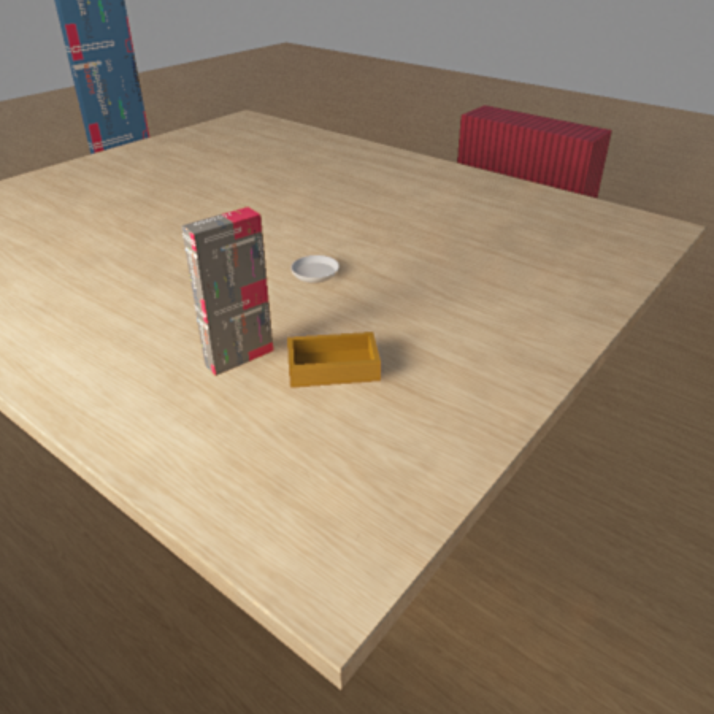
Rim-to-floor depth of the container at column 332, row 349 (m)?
0.024 m
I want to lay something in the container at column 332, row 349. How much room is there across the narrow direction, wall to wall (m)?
0.057 m
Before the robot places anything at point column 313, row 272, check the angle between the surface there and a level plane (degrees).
5°
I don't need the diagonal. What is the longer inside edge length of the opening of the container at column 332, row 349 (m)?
0.104 m
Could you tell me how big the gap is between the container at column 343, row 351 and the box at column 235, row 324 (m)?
0.023 m
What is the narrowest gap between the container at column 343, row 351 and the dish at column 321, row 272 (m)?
0.189 m
